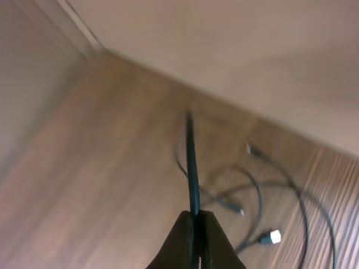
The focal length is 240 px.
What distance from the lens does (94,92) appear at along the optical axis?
523 millimetres

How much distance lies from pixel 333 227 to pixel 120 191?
357 mm

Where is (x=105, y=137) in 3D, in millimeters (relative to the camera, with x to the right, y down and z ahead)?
(-144, 6, 485)

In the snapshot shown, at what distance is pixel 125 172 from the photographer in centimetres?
45.3

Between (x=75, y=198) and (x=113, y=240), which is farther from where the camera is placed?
(x=75, y=198)

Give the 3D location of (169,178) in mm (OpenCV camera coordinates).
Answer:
(-17, 77, 432)

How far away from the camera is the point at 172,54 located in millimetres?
402

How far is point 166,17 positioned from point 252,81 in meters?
0.146

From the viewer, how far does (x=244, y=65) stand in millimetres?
318

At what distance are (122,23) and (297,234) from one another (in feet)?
1.428

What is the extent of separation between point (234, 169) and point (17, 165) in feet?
1.397

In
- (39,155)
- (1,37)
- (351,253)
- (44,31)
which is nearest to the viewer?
(351,253)

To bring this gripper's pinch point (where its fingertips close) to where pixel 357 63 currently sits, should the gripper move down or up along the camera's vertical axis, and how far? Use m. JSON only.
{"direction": "up", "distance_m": 0.102}

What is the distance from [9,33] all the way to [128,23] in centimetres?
19.7

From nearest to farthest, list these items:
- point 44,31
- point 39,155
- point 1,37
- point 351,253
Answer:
1. point 351,253
2. point 1,37
3. point 44,31
4. point 39,155

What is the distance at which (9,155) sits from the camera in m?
0.510

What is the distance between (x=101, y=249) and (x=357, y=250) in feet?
1.322

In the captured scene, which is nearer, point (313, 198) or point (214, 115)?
point (313, 198)

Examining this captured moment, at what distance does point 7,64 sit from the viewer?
1.415 ft

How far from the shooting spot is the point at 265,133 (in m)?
0.421

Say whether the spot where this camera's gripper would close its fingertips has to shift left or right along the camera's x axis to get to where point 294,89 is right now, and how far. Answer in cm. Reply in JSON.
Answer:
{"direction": "right", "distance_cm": 14.2}

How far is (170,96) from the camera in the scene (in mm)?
484

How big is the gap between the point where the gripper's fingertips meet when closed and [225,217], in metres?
0.321

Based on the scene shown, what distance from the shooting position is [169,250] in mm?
63

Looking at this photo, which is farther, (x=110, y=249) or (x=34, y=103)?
(x=34, y=103)

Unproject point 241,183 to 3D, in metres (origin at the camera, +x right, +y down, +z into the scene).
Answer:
(0.105, 0.083, 0.403)

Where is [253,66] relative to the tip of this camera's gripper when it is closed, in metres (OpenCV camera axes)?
(0.090, -0.123, 0.215)
